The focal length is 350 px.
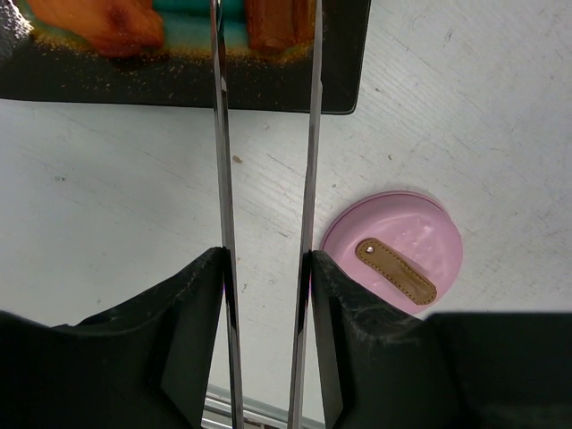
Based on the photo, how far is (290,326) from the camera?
0.311m

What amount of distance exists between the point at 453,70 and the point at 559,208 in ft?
0.495

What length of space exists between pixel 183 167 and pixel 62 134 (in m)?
0.079

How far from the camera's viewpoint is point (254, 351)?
321 mm

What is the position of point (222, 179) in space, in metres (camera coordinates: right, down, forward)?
(-0.039, -0.027, 0.241)

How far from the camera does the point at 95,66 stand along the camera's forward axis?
7.45 inches

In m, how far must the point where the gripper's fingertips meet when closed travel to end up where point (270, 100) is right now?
0.097

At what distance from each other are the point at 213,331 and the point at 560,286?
33.2cm

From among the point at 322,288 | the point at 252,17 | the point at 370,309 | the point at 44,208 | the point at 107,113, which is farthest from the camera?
the point at 44,208

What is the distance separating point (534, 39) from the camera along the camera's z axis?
21.7 cm

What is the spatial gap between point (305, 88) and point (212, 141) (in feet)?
0.236

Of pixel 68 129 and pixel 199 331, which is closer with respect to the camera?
pixel 199 331

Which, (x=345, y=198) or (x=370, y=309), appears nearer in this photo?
(x=370, y=309)

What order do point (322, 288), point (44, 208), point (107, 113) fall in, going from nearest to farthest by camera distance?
point (322, 288), point (107, 113), point (44, 208)

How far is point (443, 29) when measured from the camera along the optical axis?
0.694ft

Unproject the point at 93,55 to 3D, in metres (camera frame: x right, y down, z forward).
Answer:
(-0.101, -0.088, 0.188)

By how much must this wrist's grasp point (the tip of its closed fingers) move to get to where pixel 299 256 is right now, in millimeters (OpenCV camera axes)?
(21, 14, 123)

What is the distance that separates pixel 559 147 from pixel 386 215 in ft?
0.453

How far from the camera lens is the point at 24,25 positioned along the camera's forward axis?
0.180m

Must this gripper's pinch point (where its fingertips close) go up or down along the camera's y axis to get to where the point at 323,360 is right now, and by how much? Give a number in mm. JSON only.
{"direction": "down", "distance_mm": 28}

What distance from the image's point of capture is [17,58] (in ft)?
0.602

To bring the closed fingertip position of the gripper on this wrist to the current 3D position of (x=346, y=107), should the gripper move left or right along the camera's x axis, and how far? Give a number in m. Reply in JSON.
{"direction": "right", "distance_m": 0.044}

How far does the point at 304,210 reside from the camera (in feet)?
0.847

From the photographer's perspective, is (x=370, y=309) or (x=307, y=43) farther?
(x=307, y=43)

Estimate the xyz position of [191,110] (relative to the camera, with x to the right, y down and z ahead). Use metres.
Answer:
(-0.056, -0.068, 0.222)

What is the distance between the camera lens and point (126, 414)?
6.6 cm

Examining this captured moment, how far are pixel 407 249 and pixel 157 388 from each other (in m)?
0.215
